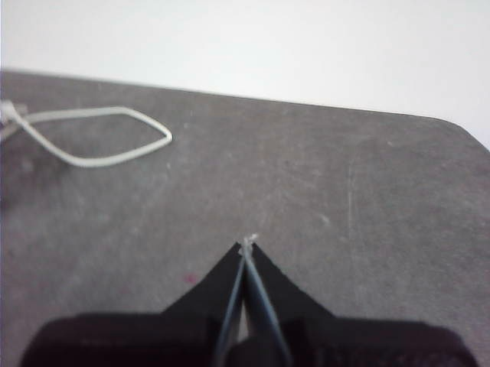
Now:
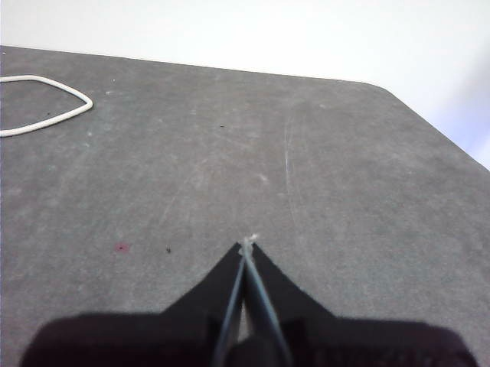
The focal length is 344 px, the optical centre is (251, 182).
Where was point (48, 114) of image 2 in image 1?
[134, 145]
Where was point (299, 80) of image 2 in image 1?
[367, 115]
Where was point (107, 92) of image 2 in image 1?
[185, 126]
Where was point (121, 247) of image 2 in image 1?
[190, 278]
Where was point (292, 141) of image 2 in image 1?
[356, 181]
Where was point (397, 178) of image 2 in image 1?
[469, 229]
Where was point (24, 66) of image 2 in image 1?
[116, 98]
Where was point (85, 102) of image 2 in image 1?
[165, 135]
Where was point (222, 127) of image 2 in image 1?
[287, 163]
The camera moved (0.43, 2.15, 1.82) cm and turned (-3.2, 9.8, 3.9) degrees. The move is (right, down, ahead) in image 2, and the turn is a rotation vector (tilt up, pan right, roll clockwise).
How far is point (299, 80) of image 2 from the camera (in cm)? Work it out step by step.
Same point in image 1: (367, 115)
Lens distortion: small
With the camera's turn undone = (367, 115) rotated by (3.2, -9.8, -3.9) degrees = (300, 92)
Parallax in y = 92 - 80 = 12 px
Pixels from centre = 92 - 182 = -90 px
Depth = (focal length × move down - pixels from centre × move ahead) / parallax = (344 × 2.15 - (-90) × 1.82) / 12 = (739.6 - (-163.8)) / 12 = 903.4 / 12 = 75.3 cm
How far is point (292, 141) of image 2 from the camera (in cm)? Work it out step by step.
Same point in image 1: (356, 181)
Lens distortion: small
With the camera's turn undone = (356, 181) rotated by (3.2, -9.8, -3.9) degrees = (294, 157)
Parallax in y = 157 - 141 = 16 px
Pixels from centre = 157 - 182 = -25 px
Depth = (focal length × move down - pixels from centre × move ahead) / parallax = (344 × 2.15 - (-25) × 1.82) / 16 = (739.6 - (-45.5)) / 16 = 785.1 / 16 = 49.1 cm
